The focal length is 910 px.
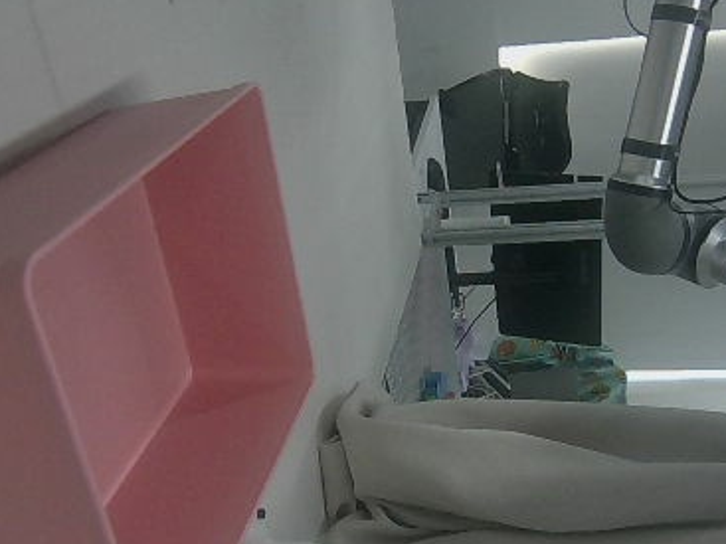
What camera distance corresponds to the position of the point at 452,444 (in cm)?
103.1

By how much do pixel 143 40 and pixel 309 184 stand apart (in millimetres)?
426

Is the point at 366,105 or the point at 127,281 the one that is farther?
the point at 366,105

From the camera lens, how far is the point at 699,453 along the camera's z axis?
3.331 feet

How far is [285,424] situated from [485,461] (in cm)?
41.0

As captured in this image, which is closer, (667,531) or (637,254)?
(667,531)

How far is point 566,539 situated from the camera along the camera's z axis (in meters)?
0.959

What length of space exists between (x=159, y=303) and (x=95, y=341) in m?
0.095

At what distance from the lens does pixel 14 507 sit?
16.02 inches

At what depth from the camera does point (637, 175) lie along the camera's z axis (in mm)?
1181

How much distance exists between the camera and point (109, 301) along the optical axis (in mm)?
617

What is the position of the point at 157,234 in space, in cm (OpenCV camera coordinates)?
(-15.0, -2.7, 68.9)

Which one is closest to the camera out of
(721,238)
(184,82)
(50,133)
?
(50,133)

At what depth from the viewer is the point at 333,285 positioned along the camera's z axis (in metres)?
1.172

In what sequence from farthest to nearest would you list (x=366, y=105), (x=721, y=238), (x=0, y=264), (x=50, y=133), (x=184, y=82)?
(x=366, y=105), (x=721, y=238), (x=184, y=82), (x=50, y=133), (x=0, y=264)

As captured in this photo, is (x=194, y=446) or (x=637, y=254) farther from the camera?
(x=637, y=254)

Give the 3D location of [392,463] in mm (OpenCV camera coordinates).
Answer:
(34, 224, 1052)

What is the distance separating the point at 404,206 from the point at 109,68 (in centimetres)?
111.3

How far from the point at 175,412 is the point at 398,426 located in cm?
41.6

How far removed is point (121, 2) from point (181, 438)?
0.309m

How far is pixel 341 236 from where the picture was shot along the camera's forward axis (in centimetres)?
123.5

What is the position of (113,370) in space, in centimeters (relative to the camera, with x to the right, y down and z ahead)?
(-16.4, 6.6, 61.5)

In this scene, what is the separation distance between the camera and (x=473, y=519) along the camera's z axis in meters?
1.022
